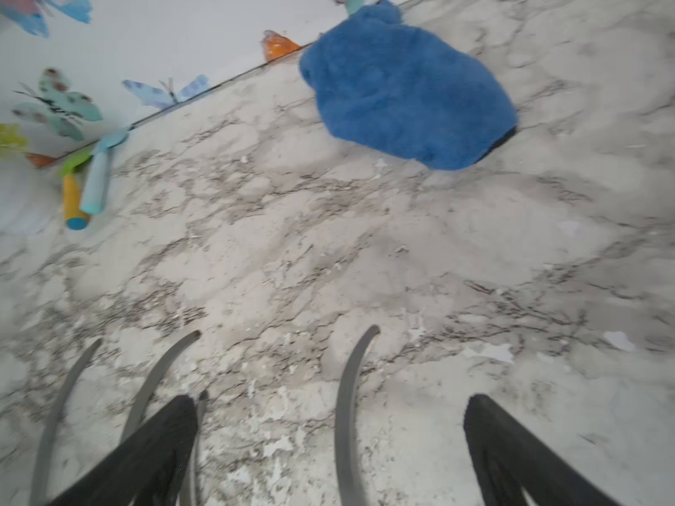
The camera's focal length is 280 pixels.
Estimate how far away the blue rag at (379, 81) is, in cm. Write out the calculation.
Actual size ≈ 19.9 cm
Endpoints: (318, 40), (486, 152)
Size in the image = √((486 - 318)² + (152 - 40)²) = 202 px
Distance = focal length × actual size / size in the image = 280 × 19.9 / 202 = 27.6 cm
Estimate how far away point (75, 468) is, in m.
0.294
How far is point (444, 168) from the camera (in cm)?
25.6
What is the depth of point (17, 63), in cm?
42.5
